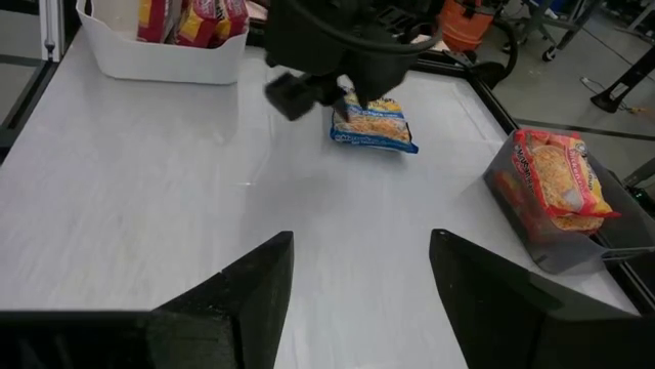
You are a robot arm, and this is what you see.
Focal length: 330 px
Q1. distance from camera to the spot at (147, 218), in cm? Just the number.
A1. 32.1

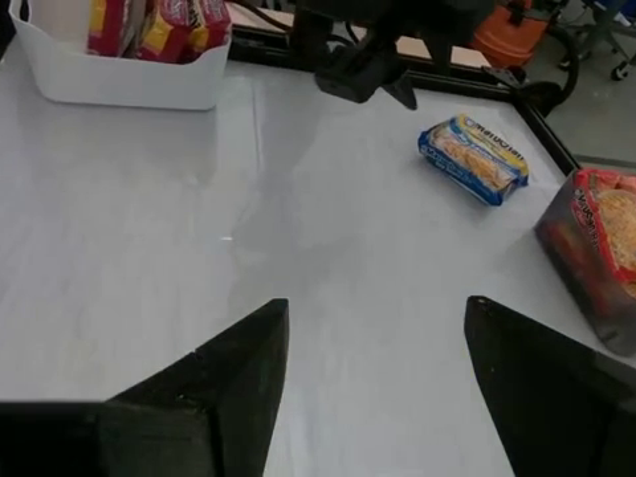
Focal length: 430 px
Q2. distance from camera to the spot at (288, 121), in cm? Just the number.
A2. 52.3

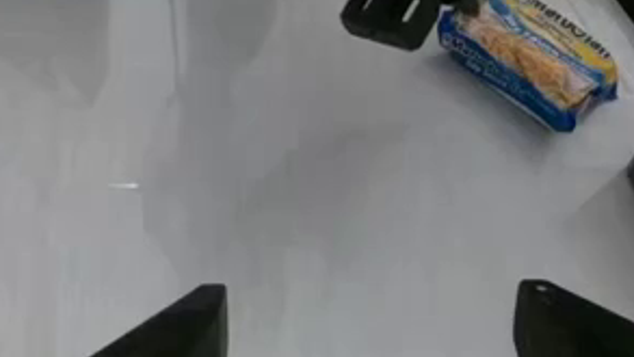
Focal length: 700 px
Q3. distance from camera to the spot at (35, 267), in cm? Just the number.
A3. 33.2

